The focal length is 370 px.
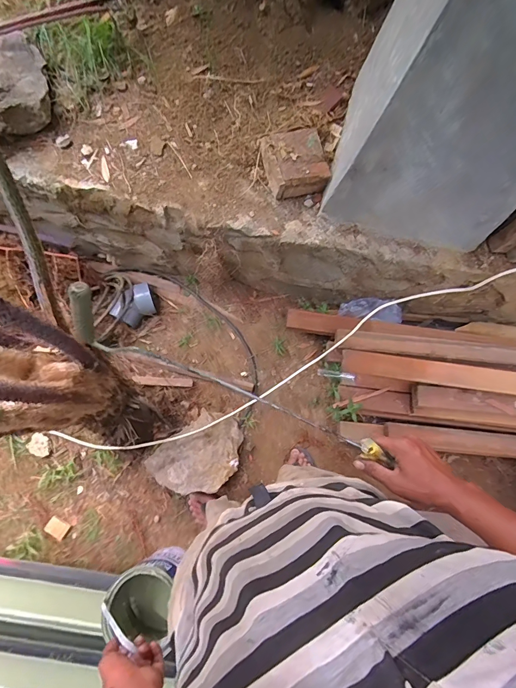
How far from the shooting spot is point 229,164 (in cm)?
109.9

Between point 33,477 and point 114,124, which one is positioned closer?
point 114,124

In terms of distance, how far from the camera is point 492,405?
4.016 feet

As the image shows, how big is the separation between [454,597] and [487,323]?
138.4cm

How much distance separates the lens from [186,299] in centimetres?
144.7

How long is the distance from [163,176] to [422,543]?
110.7 cm

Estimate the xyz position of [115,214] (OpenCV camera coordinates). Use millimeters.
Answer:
(-436, -398, 1142)

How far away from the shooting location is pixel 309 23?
3.789ft

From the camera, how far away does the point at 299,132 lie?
1061 mm

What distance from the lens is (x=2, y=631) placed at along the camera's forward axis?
3.209ft

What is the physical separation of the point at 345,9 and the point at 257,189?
2.095 ft

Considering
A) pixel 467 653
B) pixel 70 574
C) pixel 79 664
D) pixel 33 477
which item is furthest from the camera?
pixel 33 477

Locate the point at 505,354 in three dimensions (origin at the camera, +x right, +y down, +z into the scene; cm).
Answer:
(84.0, 3.6, 126.5)

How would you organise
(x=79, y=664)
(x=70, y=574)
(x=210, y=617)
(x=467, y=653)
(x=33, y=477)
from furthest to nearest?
(x=33, y=477), (x=70, y=574), (x=79, y=664), (x=210, y=617), (x=467, y=653)

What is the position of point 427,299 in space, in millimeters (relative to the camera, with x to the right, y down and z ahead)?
(581, -152, 1276)

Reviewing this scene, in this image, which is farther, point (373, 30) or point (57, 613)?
point (373, 30)

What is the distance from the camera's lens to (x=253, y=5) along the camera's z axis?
1.121m

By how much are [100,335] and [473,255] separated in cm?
127.1

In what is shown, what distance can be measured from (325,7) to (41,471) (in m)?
1.773

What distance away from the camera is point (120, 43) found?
110.7cm

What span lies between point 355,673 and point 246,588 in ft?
0.437

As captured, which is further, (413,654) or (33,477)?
(33,477)

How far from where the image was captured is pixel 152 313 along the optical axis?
140.2 cm
